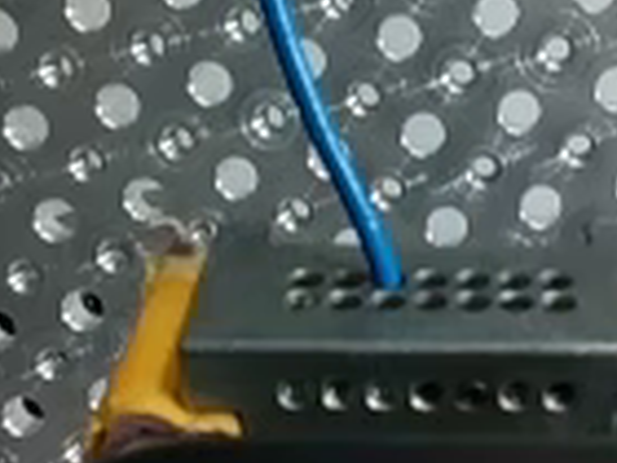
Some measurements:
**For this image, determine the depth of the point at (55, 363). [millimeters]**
295 millimetres.

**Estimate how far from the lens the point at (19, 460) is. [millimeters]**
299 millimetres.

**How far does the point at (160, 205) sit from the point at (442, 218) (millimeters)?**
60 millimetres.

